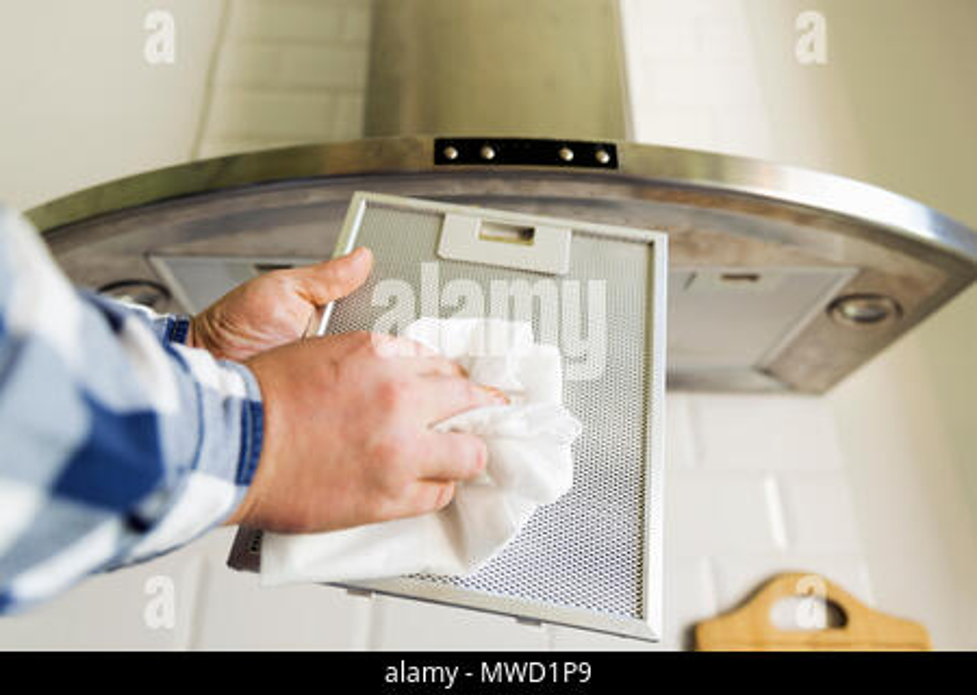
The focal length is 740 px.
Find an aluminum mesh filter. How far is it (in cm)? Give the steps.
Position in the image: (606, 409)
Edge pixels: (437, 213), (637, 617)
Size in pixels = √((637 - 437)² + (617 - 213)²) = 451 px
Real size ≈ 28.4 cm
Depth = focal length × real size / size in pixels = 740 × 28.4 / 451 = 46.6 cm
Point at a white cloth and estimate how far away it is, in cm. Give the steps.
Position in the image: (474, 502)
Edge pixels: (274, 585), (559, 352)
Size in pixels = √((559 - 274)² + (585 - 352)²) = 368 px
Real size ≈ 21.0 cm
Depth = focal length × real size / size in pixels = 740 × 21.0 / 368 = 42.2 cm
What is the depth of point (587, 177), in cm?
57.6
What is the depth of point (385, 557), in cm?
41.5
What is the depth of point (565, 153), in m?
0.580
